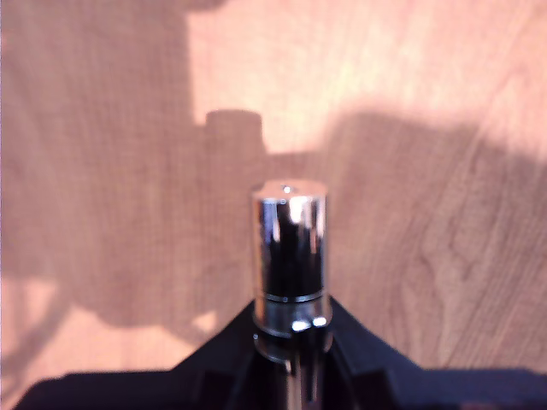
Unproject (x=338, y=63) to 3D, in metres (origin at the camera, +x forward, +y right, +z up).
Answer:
(0.113, 0.016, 0.044)

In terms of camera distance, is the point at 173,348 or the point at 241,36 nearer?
the point at 241,36

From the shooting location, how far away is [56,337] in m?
0.14

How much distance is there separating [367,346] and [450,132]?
7.5cm

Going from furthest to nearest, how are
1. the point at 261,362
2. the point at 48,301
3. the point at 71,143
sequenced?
1. the point at 48,301
2. the point at 71,143
3. the point at 261,362

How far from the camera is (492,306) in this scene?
153 mm

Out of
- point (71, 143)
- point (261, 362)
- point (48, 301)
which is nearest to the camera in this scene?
point (261, 362)

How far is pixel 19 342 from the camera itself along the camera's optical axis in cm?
14.2

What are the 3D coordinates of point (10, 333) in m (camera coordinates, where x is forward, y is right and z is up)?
(0.140, -0.098, -0.044)

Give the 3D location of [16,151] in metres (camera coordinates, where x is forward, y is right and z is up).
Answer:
(0.116, -0.079, 0.018)

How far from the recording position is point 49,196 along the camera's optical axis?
12.2 centimetres

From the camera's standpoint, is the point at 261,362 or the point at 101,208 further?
the point at 101,208

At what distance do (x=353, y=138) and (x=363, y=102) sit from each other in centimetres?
1.1

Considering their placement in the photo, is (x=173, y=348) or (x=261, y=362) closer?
(x=261, y=362)

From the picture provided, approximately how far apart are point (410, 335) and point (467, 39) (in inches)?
4.27

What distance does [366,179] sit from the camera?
0.13 metres

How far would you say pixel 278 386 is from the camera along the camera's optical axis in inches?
3.44

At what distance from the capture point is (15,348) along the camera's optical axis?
0.468 ft

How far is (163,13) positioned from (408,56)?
70mm

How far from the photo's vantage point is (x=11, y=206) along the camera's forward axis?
0.400ft

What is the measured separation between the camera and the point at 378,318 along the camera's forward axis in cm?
15.1

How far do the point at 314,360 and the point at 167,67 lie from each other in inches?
3.45
